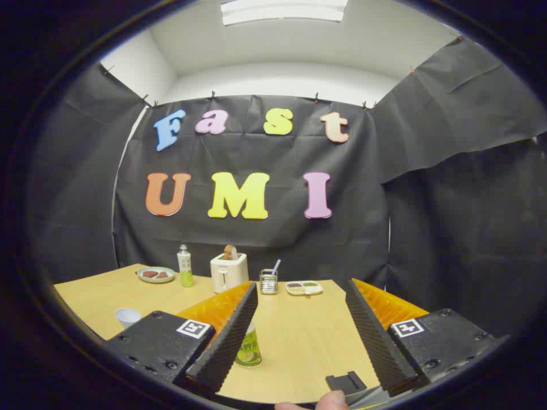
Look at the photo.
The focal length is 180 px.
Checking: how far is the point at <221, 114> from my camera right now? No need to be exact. 1097 millimetres from the camera.
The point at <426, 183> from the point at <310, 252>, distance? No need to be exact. approx 735 millimetres
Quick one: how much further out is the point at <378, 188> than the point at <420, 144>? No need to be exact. Around 324 millimetres deeper.
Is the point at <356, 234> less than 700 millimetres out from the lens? no
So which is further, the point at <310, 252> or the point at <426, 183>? I'd go with the point at <310, 252>.
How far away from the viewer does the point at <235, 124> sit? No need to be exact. The depth is 1085 millimetres.
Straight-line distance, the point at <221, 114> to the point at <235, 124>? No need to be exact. Approximately 173 millimetres.
